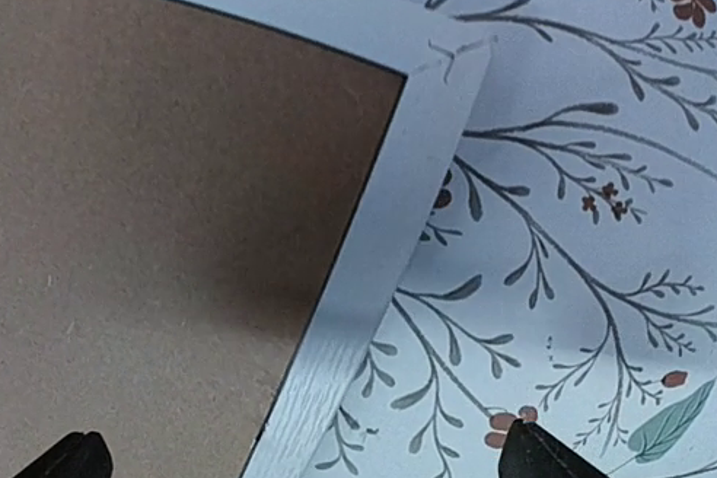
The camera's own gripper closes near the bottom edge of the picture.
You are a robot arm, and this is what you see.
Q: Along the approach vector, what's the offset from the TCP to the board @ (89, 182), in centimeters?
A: Something like 6.0 centimeters.
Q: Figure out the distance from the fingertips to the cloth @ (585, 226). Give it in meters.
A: 0.087 meters from the fingertips.
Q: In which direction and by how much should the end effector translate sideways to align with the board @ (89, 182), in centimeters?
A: Something like 5.9 centimeters to the left.
